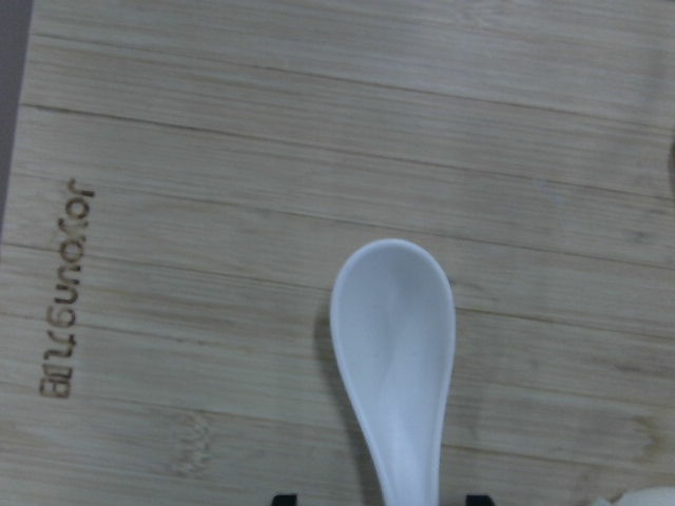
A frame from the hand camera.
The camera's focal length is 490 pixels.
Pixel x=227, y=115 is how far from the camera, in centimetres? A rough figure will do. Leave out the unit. 16
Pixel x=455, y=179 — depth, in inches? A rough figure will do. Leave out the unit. 6
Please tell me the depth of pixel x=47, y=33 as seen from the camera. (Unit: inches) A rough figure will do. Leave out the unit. 6
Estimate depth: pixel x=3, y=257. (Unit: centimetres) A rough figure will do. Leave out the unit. 16
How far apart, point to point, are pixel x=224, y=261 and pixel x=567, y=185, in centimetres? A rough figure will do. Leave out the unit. 11
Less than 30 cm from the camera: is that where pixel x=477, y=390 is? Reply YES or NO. YES
